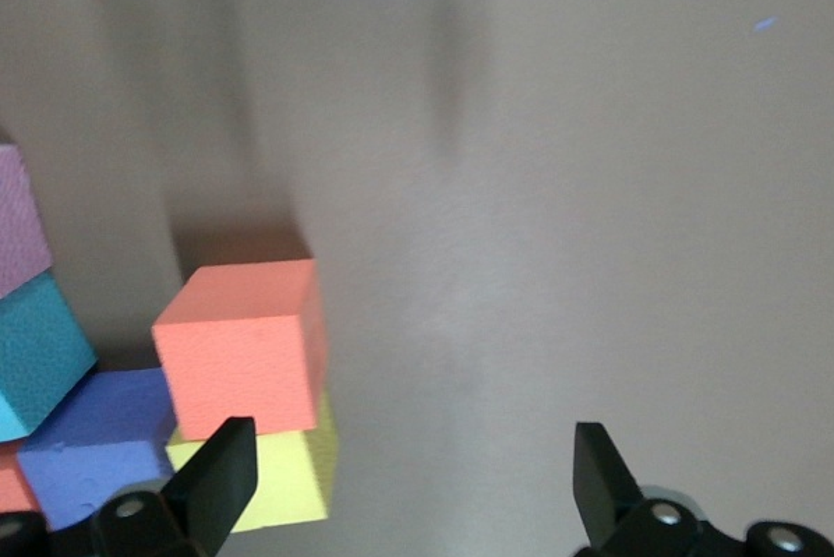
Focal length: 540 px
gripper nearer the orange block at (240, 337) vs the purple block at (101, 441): the orange block
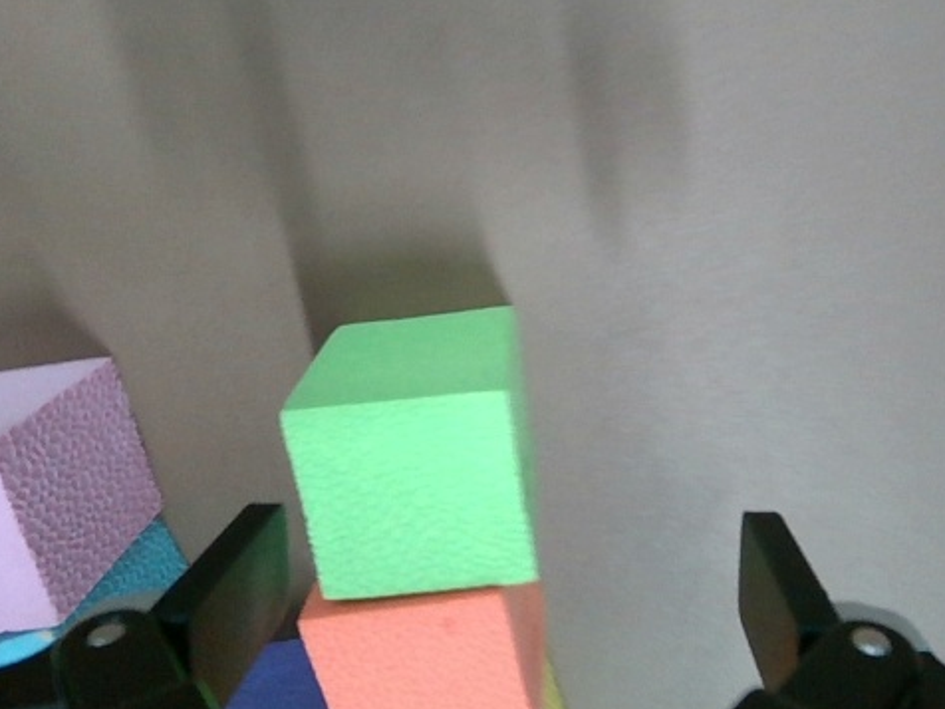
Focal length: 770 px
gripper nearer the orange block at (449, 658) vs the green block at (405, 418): the green block
